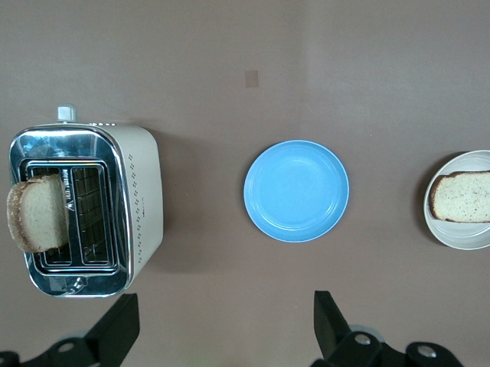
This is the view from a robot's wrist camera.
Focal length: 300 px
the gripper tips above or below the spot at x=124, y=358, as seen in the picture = above
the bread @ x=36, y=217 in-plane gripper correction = 26.1 centimeters left and 0.4 centimeters up
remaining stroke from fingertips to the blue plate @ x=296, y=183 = 41.3 centimeters
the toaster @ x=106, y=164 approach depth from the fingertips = 23.1 centimeters
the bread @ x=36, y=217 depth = 37.7 centimeters
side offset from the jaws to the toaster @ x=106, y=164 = 17.6 centimeters left
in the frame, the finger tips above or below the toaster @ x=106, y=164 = below
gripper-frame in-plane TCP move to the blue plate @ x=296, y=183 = 10.4 centimeters right and 3.3 centimeters up
